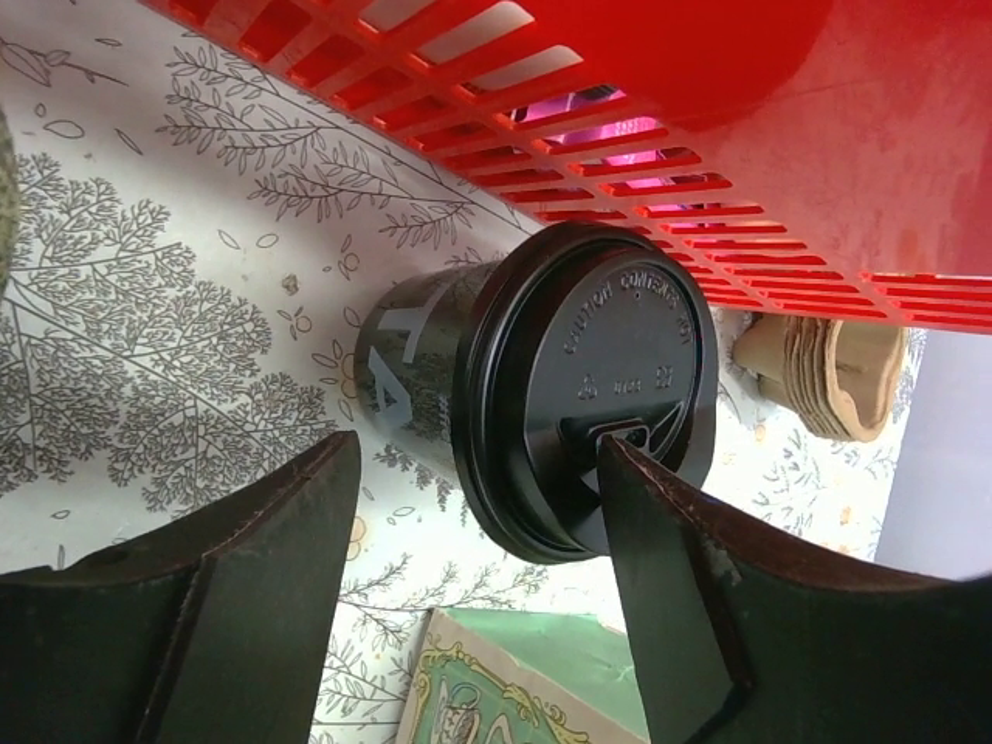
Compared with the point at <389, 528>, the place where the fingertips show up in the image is higher.
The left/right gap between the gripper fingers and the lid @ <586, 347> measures 2.5 cm to the right.
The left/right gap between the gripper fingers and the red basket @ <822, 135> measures 7.6 cm to the right.
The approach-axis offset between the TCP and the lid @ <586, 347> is 1.5 cm.
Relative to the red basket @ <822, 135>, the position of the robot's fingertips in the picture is lower.
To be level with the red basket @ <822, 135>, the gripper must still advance 4.5 cm.
